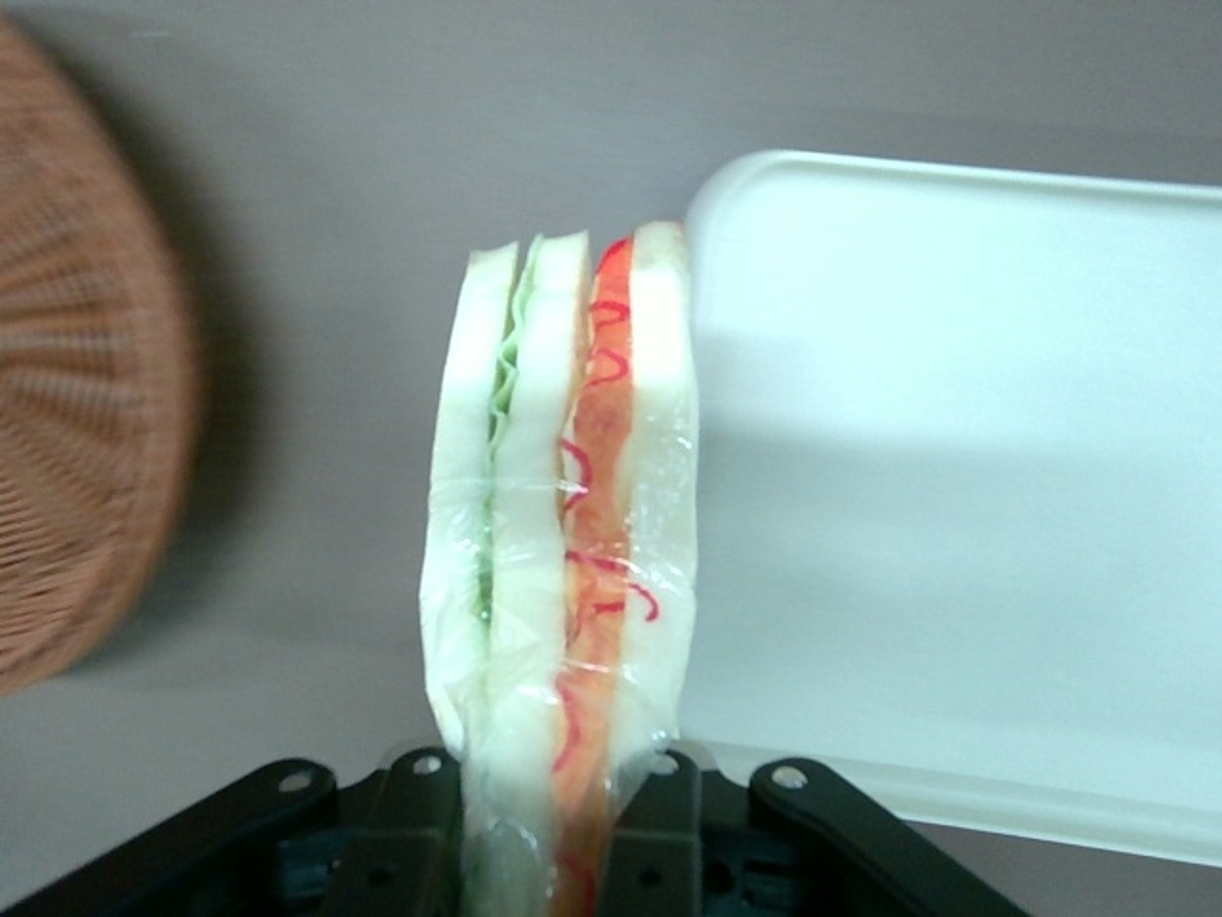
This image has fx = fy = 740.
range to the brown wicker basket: 31 cm
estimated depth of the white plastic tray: 30 cm
